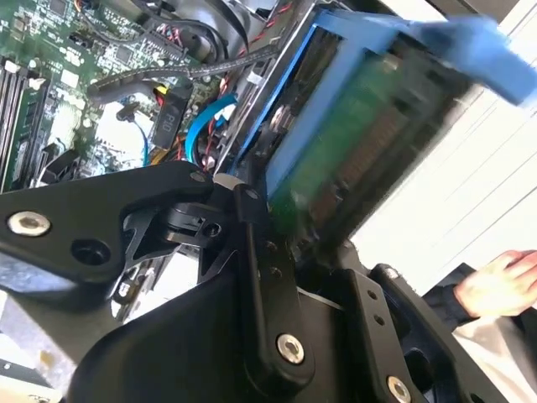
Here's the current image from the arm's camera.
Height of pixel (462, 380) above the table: 27.2 cm
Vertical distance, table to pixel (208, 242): 23.0 cm
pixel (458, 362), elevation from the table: 26.6 cm
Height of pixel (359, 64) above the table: 19.7 cm
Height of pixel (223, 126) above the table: 4.7 cm
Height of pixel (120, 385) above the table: 28.6 cm
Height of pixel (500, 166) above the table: 0.0 cm
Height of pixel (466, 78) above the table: 23.8 cm
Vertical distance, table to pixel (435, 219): 0.0 cm
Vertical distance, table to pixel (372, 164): 23.2 cm
